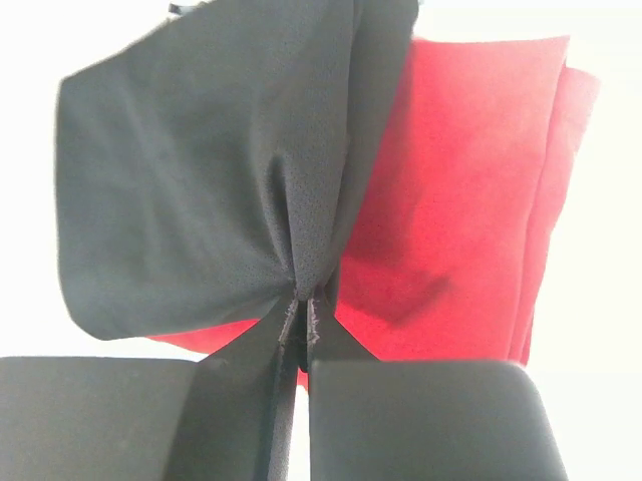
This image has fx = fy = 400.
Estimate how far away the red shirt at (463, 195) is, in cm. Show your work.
Real size ~ 8.6 cm
Opposite edges: (373, 172), (556, 219)
Apparent size = sqrt((556 - 373)**2 + (219 - 172)**2) = 189 px
Distance from the camera = focal length * real size / apparent size = 400 * 8.6 / 189 = 18.2 cm
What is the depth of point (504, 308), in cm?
17.2
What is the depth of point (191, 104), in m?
0.206
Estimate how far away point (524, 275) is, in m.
0.176
